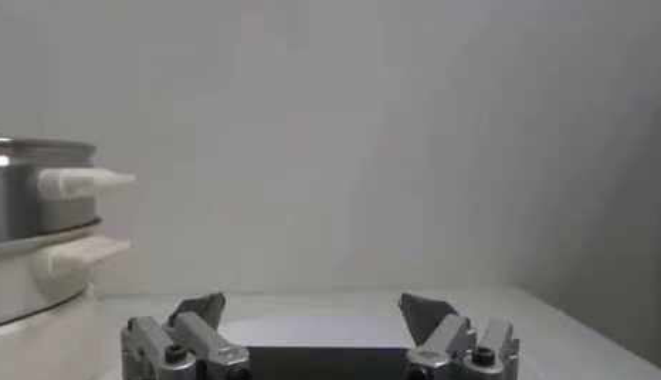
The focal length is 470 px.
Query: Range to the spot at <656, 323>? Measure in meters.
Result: 0.735
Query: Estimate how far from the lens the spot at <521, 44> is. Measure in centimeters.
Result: 68.4
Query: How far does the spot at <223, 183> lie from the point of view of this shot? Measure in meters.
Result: 0.688
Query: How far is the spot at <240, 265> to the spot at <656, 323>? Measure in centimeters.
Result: 63.2
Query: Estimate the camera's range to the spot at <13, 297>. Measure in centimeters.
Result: 31.7
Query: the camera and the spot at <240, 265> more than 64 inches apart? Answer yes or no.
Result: no
